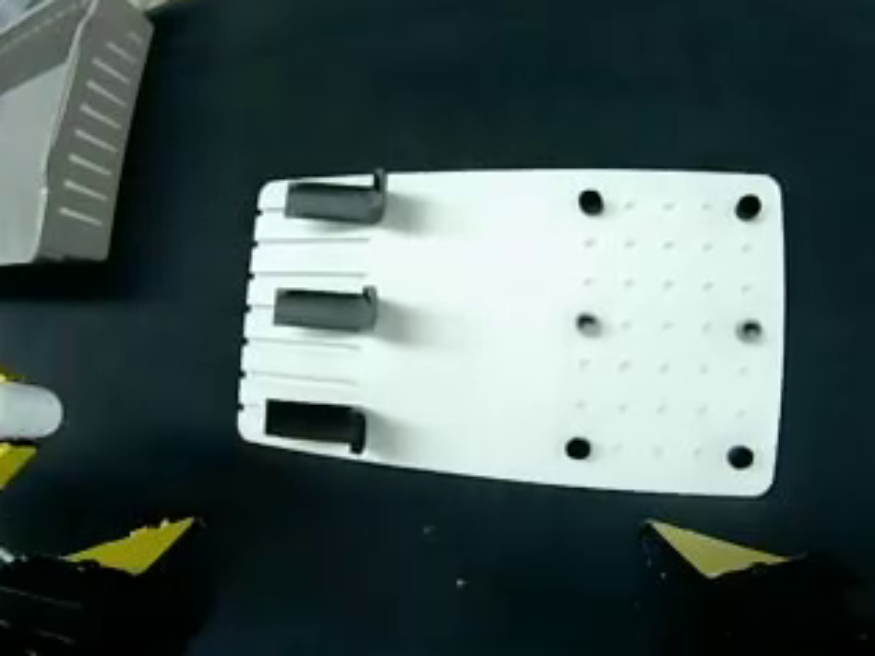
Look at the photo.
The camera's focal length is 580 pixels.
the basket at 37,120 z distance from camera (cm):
48.0
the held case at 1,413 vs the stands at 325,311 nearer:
held case
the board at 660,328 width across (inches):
6.3
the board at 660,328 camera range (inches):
10.5
